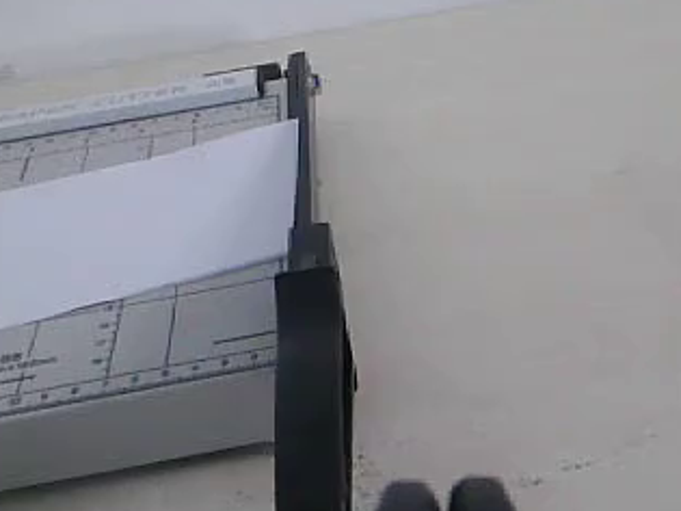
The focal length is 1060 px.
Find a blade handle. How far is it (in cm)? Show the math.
Pixel: (312, 408)
Edges: (277, 306), (342, 306)
Size in pixels = 342 − 277 = 65 px
Physical size ≈ 1.9 cm
Distance from the camera = focal length × physical size ÷ size in pixels = 1060 × 1.9 ÷ 65 = 31.0 cm
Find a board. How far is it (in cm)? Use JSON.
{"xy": [20, 425], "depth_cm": 35.2}
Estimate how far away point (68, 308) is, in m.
0.40
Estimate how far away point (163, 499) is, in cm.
36.4
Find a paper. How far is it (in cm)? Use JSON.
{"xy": [107, 228], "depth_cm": 44.0}
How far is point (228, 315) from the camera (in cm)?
38.1
